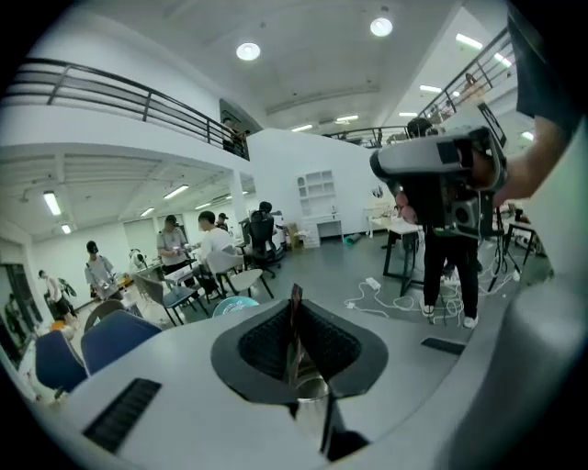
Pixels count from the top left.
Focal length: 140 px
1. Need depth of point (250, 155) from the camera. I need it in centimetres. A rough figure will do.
Relative to the camera, point (250, 155) sits at a depth of 424 centimetres.
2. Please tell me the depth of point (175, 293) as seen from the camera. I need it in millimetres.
Looking through the camera, point (175, 293) is about 1326 millimetres away.
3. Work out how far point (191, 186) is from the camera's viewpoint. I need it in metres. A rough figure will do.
Looking through the camera, point (191, 186) is about 4.17 metres away.
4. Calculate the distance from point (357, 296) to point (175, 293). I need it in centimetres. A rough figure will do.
distance from point (357, 296) to point (175, 293) is roughly 222 centimetres
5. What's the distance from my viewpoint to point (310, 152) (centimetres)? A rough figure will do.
The distance between the lens and point (310, 152) is 370 centimetres.
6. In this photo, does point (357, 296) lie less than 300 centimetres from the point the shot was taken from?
Yes.
